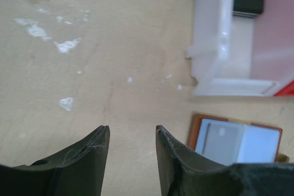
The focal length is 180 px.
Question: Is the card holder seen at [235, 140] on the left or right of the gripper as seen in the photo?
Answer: right

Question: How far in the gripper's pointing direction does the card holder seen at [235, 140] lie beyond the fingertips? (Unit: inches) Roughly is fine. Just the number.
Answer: 2

